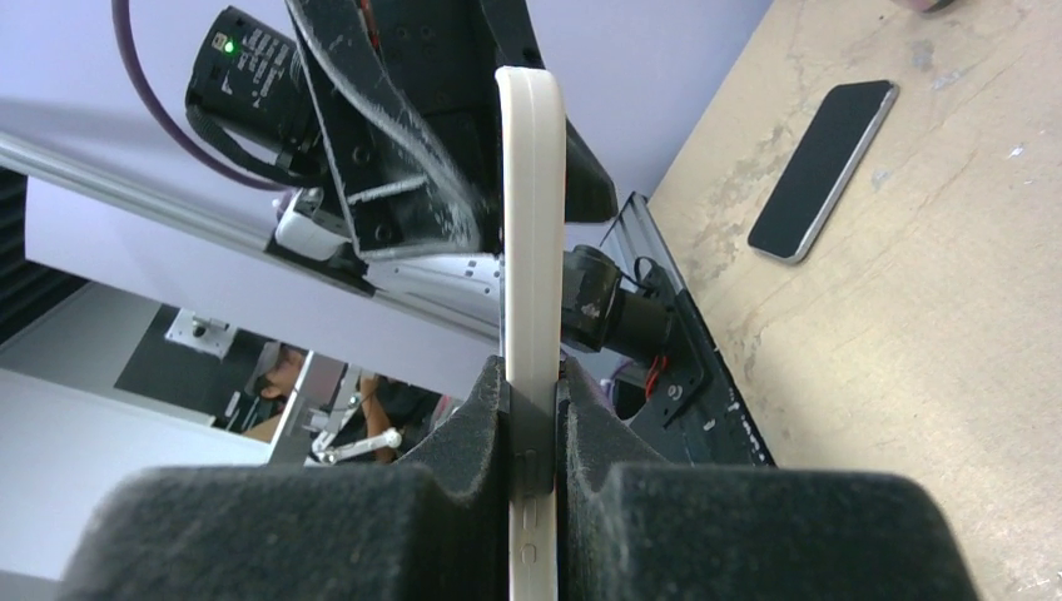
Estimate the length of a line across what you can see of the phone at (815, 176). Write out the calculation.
Physical size ≈ 14.6 cm
Edges: (770, 256), (870, 81)
Apparent size = √((870 − 770)² + (256 − 81)²) = 202 px
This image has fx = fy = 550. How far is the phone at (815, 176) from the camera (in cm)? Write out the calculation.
Distance = focal length × physical size / apparent size = 550 × 14.6 / 202 = 39.8 cm
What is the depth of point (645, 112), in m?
0.705
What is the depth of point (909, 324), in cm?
31.2
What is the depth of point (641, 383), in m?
0.561
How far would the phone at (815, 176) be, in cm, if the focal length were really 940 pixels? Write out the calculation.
Distance = focal length × physical size / apparent size = 940 × 14.6 / 202 = 67.9 cm
